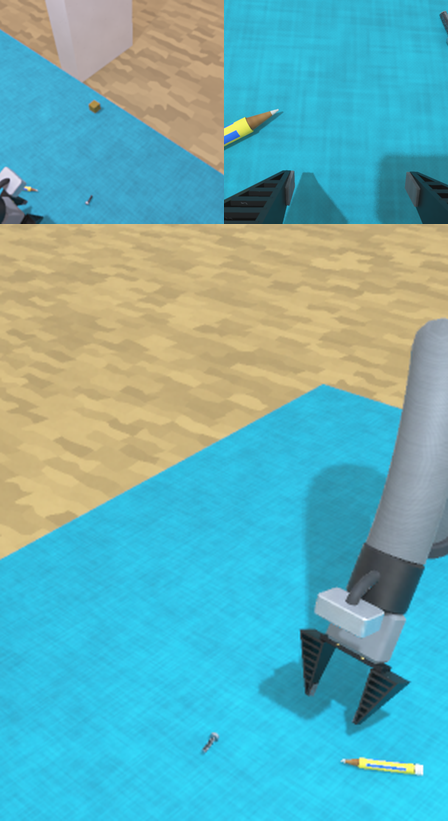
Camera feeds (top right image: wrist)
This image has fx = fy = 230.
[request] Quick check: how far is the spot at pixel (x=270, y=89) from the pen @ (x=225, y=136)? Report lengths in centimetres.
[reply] 4.4 cm.
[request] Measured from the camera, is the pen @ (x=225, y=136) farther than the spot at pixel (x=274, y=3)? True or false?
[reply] False.
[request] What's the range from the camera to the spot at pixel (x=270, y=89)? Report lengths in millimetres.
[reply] 164 mm.
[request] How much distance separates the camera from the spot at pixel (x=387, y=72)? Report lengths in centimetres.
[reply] 17.4 cm.
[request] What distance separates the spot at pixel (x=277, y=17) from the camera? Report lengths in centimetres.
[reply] 18.4 cm.
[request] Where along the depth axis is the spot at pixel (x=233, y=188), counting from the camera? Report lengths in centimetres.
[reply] 14.1 cm.
